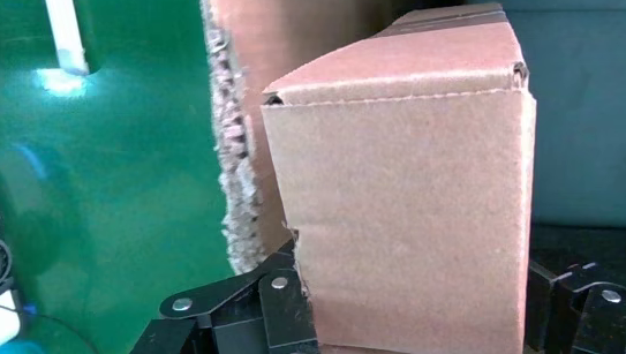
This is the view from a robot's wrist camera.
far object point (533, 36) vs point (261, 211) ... point (533, 36)
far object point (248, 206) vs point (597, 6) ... point (597, 6)
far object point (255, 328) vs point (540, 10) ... point (540, 10)
